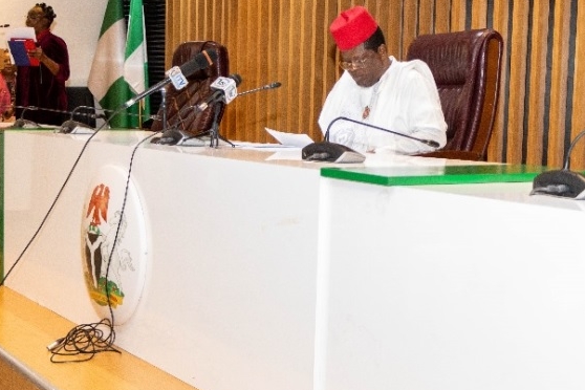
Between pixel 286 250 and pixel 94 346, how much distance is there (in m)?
0.88

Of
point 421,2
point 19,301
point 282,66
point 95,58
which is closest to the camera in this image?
point 19,301

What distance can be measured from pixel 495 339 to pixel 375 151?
5.76ft

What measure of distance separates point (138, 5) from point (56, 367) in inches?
204

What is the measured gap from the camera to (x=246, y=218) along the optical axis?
184cm

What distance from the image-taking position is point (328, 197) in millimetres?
1644

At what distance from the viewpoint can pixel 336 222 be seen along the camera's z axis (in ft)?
5.34

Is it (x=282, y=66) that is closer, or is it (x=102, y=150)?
(x=102, y=150)

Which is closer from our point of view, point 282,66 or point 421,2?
point 421,2

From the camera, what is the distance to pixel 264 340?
1797mm

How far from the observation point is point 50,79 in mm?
5892

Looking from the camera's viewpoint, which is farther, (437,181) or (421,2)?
(421,2)

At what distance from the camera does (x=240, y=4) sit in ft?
22.0

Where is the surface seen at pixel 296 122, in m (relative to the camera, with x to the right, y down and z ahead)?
(0.02, -0.47, 6.10)

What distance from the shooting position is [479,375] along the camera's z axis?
1338 millimetres

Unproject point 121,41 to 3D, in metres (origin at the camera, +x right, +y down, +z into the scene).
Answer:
(-1.33, -1.19, 7.48)

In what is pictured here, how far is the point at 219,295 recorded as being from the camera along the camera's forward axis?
76.3 inches

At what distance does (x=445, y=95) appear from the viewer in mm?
3516

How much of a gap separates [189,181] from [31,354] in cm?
69

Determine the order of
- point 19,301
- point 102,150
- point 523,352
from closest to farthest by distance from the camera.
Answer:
point 523,352, point 102,150, point 19,301

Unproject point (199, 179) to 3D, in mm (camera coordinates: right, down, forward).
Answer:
(-192, -32, 1994)

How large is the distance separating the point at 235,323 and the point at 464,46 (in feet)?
6.16

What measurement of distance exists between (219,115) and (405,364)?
1.05 metres
